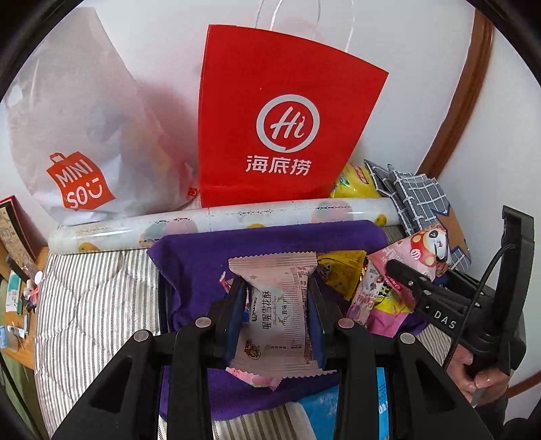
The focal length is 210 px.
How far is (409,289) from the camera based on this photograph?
170 millimetres

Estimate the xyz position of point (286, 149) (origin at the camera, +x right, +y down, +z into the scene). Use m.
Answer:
(0.016, -0.111, 0.269)

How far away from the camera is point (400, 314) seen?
22.7cm

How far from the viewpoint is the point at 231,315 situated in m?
0.083

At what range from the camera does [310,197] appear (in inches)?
13.69

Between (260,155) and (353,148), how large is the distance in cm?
14.3

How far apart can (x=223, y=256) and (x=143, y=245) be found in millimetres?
111

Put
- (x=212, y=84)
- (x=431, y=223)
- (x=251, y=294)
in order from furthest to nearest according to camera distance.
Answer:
1. (x=431, y=223)
2. (x=212, y=84)
3. (x=251, y=294)

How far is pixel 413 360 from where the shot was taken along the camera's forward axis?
2.01 inches

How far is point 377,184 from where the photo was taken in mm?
429

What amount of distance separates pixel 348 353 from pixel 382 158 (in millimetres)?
577

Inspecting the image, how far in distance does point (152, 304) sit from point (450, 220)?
0.663 meters

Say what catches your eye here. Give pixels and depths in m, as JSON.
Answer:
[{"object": "pink wafer packet", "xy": [276, 305], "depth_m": 0.106}, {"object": "purple cloth", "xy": [237, 244], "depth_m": 0.270}]

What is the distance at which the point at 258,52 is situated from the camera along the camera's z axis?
0.158 metres

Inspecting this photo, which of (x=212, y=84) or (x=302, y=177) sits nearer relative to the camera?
(x=212, y=84)

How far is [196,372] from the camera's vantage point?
0.166ft

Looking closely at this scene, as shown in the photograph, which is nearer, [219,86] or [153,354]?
[153,354]

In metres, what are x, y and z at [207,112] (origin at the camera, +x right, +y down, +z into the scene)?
(-0.078, -0.136, 0.204)
